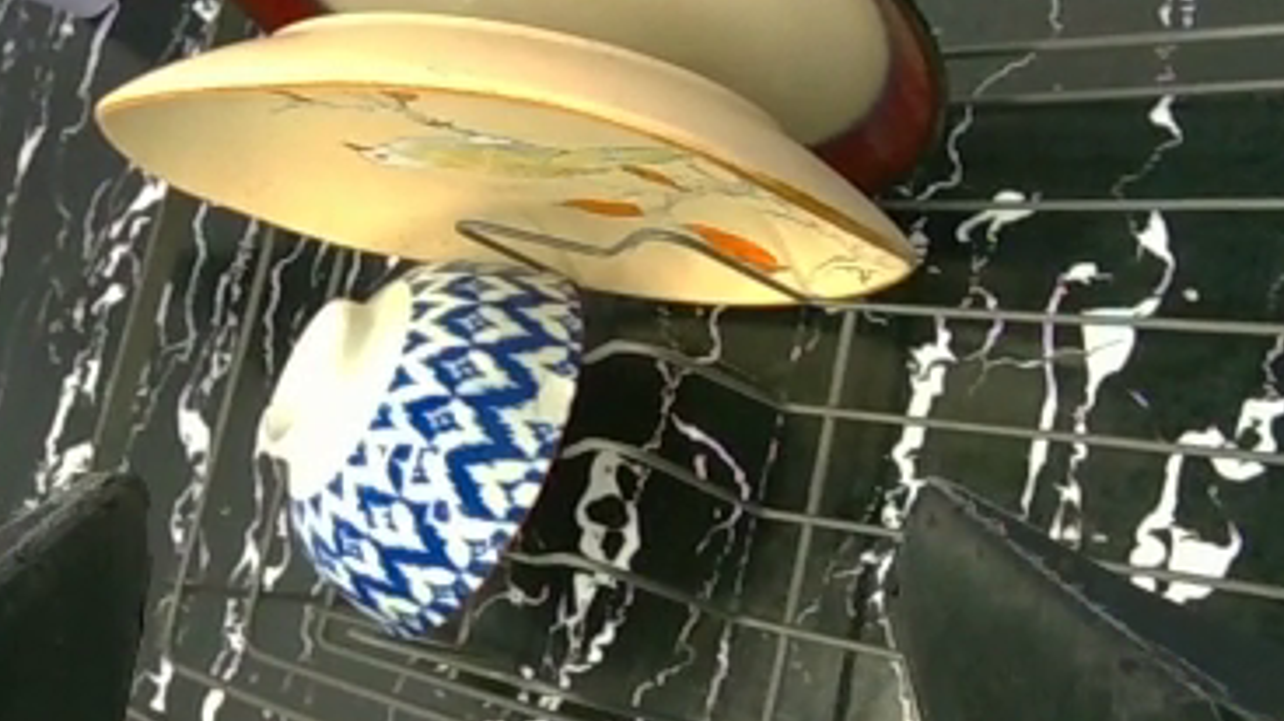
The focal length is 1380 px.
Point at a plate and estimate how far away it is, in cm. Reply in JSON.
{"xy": [376, 134], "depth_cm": 34.7}
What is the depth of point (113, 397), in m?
0.615
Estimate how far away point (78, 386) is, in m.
0.638
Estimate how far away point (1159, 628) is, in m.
0.099
